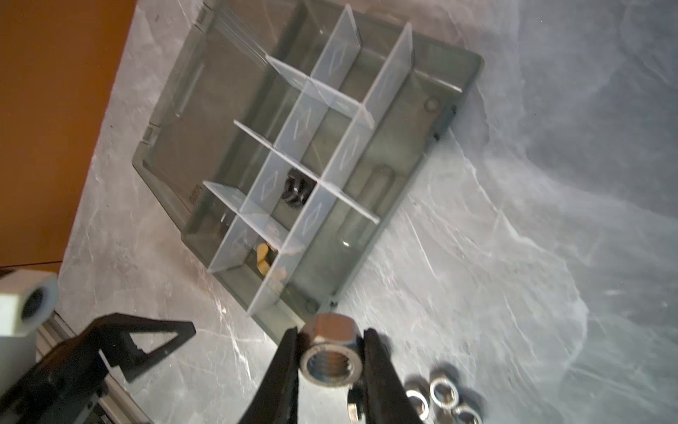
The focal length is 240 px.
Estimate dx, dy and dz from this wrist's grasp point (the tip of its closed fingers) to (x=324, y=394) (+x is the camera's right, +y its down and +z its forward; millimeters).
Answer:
(-7, 142, 163)

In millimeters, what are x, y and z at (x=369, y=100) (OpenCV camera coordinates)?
(33, -86, 208)

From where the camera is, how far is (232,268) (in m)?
0.287

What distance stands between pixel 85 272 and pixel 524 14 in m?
0.723

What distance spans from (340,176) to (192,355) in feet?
1.025

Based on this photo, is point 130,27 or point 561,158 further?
point 130,27

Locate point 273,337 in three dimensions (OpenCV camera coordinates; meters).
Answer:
(-0.056, 0.120, 0.232)

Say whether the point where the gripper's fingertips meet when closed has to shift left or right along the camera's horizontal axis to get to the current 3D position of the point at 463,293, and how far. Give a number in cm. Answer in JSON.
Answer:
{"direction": "right", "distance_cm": 12.4}

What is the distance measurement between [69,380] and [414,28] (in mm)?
431

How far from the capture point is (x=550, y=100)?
20.9 cm

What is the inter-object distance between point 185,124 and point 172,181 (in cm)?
8.4

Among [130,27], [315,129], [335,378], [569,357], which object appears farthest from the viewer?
[130,27]

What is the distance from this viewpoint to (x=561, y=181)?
20.1 centimetres

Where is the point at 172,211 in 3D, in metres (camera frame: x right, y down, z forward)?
(-0.216, 0.007, 0.323)

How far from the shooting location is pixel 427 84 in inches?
9.61

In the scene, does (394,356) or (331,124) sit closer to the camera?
(394,356)

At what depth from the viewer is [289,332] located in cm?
8.6

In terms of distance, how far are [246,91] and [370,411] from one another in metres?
0.359

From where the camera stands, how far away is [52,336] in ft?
1.504

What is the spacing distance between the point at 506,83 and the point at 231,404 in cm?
45.5

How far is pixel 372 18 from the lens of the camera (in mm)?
221

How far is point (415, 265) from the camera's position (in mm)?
237

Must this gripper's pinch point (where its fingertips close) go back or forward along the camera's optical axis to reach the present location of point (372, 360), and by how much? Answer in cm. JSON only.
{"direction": "back", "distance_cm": 2.4}

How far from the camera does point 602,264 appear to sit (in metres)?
0.188

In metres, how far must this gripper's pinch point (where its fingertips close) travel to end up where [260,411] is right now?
0.046

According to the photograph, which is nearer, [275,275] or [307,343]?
[307,343]

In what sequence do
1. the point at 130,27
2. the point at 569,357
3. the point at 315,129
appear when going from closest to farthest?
1. the point at 569,357
2. the point at 315,129
3. the point at 130,27
